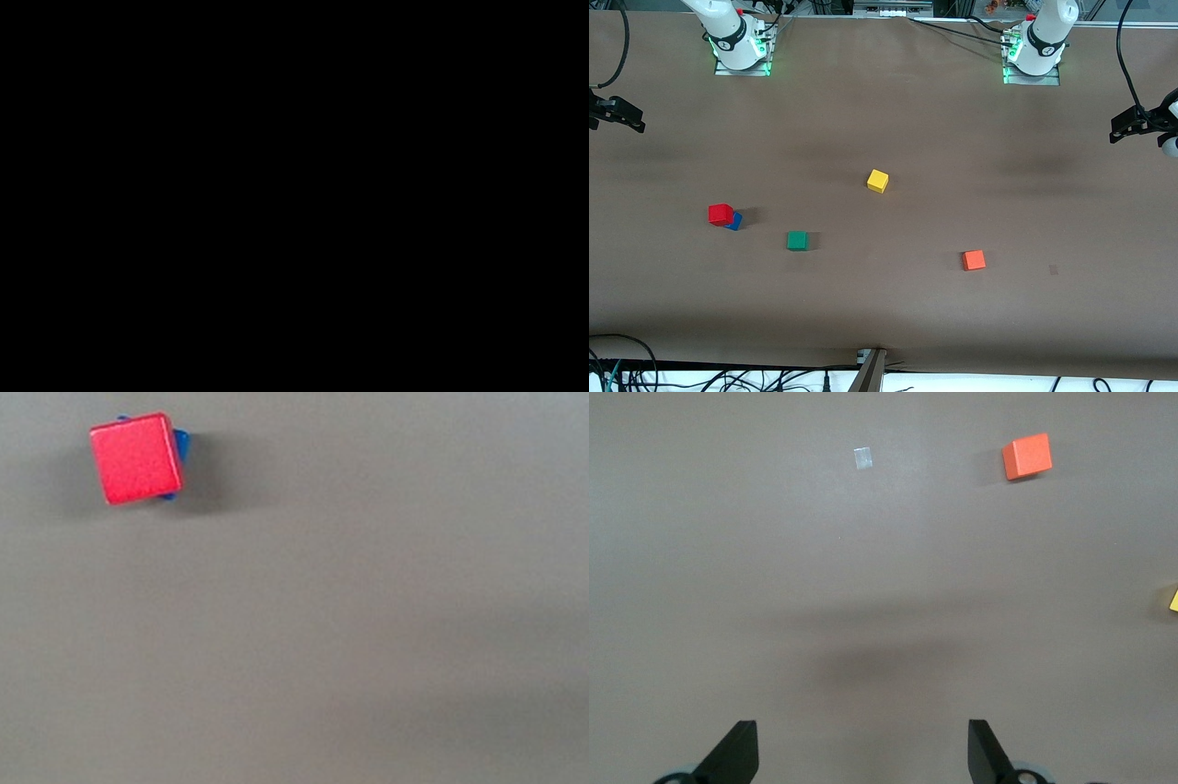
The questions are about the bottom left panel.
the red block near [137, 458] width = 0.051 m.
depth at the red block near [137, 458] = 0.450 m.
